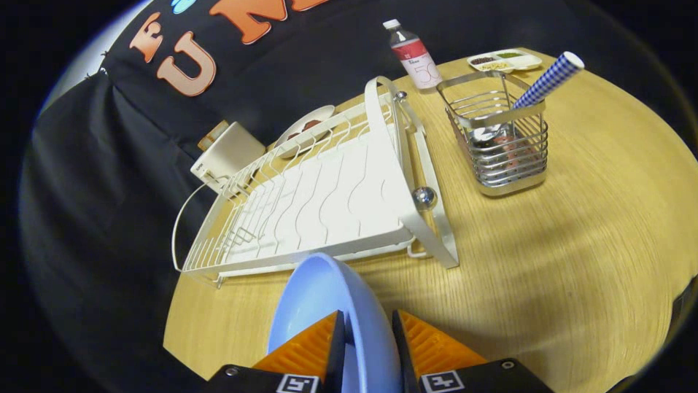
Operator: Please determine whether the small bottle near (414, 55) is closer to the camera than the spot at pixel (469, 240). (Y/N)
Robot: N
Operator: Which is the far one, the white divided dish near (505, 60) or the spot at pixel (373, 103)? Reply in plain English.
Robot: Given the white divided dish near (505, 60) and the spot at pixel (373, 103), the farther one from the lens is the white divided dish near (505, 60).
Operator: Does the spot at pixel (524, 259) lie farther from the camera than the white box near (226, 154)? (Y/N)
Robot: N
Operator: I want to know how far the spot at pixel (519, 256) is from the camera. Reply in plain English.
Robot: Relative to the camera, the spot at pixel (519, 256) sits at a depth of 14.4cm.
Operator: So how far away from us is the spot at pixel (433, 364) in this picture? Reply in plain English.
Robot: The spot at pixel (433, 364) appears at a camera distance of 7.1cm.
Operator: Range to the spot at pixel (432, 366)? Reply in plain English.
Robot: From the viewpoint of this photo, the spot at pixel (432, 366) is 6.9cm away.
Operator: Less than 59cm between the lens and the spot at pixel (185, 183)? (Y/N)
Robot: N
